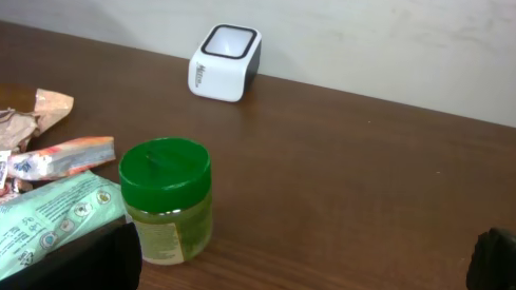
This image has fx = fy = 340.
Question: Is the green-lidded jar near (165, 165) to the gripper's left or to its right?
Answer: Left.

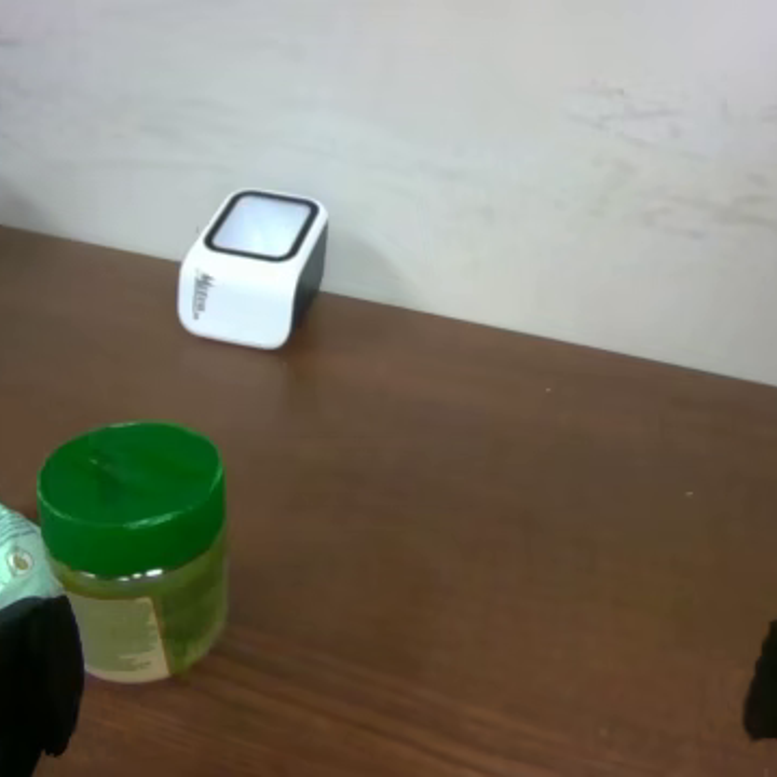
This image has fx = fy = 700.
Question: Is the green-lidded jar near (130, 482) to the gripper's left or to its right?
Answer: Left.

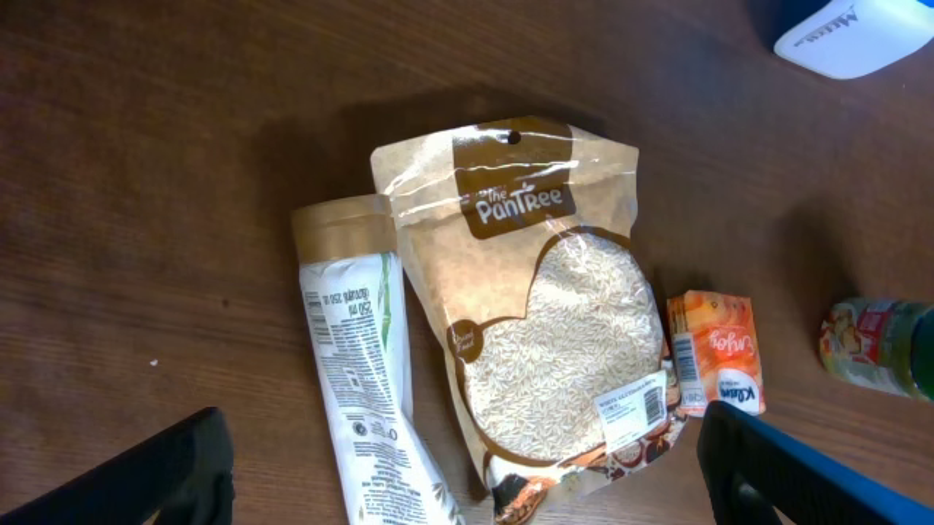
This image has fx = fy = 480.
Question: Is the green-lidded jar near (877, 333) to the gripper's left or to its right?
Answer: Right.

